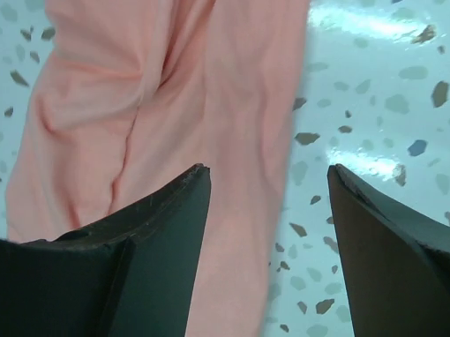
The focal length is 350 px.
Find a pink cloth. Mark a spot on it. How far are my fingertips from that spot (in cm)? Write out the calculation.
Where the fingertips would meet: pixel (267, 172), depth ≈ 14.9 cm
Pink cloth: pixel (176, 12), depth ≈ 26.4 cm
Ahead = object depth − fingertip depth = 26.4 − 14.9 = 11.5 cm
Right of the fingertips ≈ -7.0 cm
Down from the fingertips ≈ -10.8 cm
Distance = √(ahead² + right² + down²) = √(11.5² + (-7.0)² + (-10.8)²) = 17.3 cm
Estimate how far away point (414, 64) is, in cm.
26.6
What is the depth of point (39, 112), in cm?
28.2
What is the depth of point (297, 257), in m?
0.305
